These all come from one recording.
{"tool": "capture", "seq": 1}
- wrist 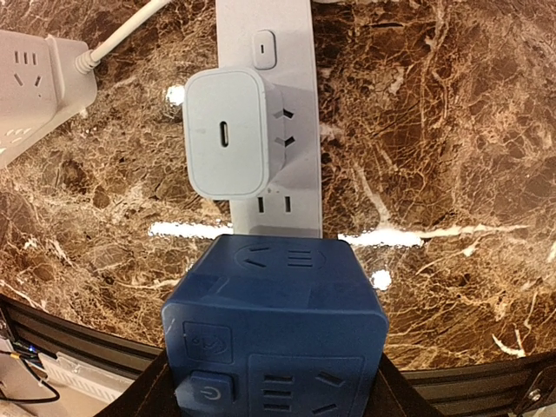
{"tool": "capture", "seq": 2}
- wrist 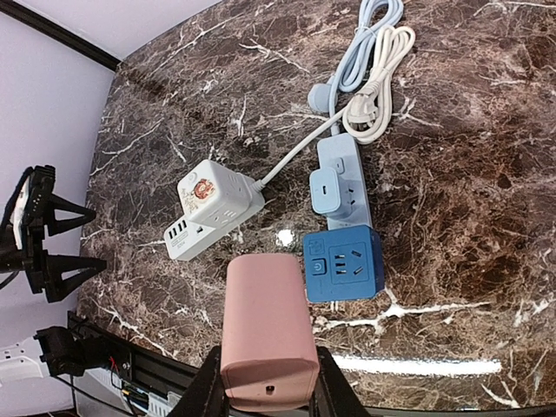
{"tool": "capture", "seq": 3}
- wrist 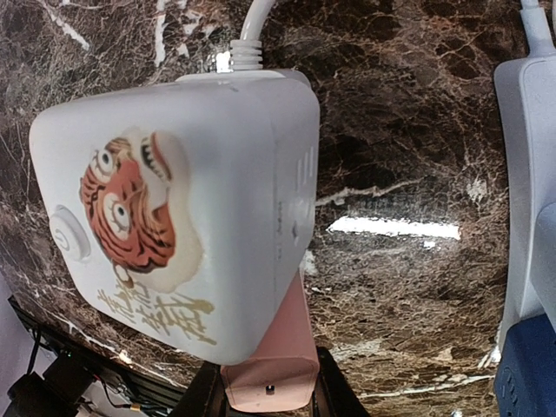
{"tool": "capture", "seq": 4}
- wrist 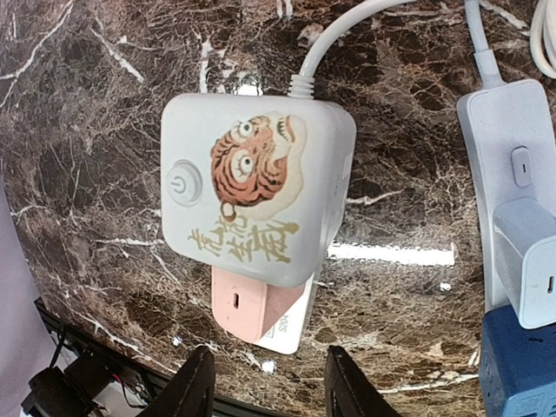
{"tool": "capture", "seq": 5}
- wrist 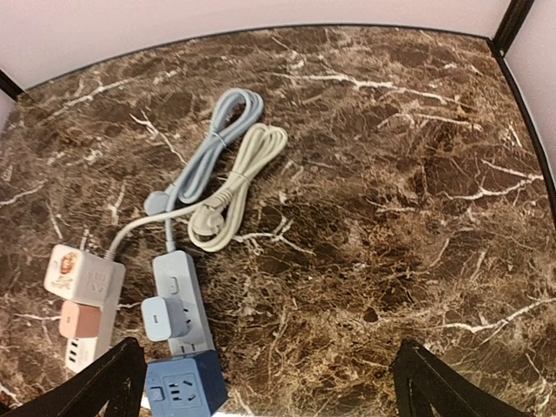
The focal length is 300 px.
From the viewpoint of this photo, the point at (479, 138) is 342 mm away.
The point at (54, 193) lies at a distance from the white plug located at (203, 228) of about 323 mm.
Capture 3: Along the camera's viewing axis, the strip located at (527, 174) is 79 mm out.
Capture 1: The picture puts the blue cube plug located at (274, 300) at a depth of 73 mm.
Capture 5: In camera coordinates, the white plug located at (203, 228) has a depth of 307 mm.
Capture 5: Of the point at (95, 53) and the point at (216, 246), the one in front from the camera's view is the point at (216, 246).
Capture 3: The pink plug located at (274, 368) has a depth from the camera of 73 mm.
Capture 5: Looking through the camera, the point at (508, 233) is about 295 mm away.
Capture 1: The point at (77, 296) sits 225 mm from the camera.
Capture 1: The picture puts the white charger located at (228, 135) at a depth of 90 mm.
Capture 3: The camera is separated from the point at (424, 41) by 92 mm.
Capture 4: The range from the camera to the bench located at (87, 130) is 226 mm.
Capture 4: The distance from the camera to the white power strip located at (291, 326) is 174 mm.
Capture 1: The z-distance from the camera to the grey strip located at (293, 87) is 122 mm.
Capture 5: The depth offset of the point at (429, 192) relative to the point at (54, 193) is -88 mm.
